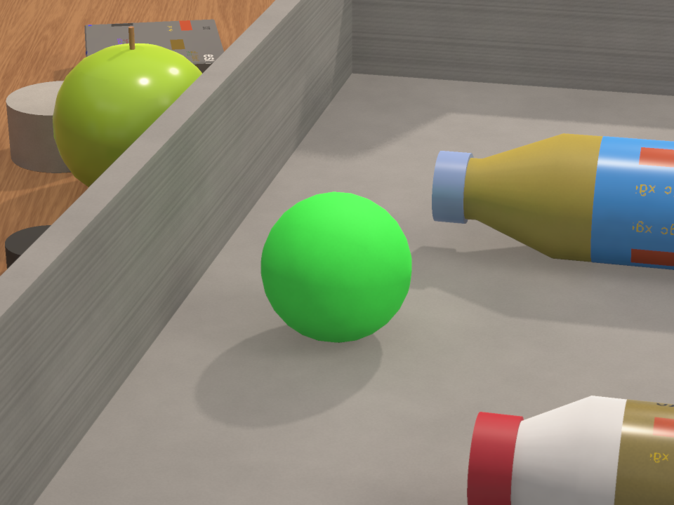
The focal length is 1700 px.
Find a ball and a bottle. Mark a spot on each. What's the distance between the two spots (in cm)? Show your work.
Ball: pixel (336, 267), depth ≈ 61.1 cm
Bottle: pixel (569, 197), depth ≈ 68.2 cm
Offset across the image ≈ 9.7 cm
Depth offset = 68.2 - 61.1 = 7.1 cm
Total distance = sqrt(offset across the image^2 + depth offset^2) = sqrt(9.7^2 + 7.1^2) = 12.0 cm
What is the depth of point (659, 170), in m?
0.678
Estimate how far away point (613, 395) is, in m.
0.605
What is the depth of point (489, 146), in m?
0.839
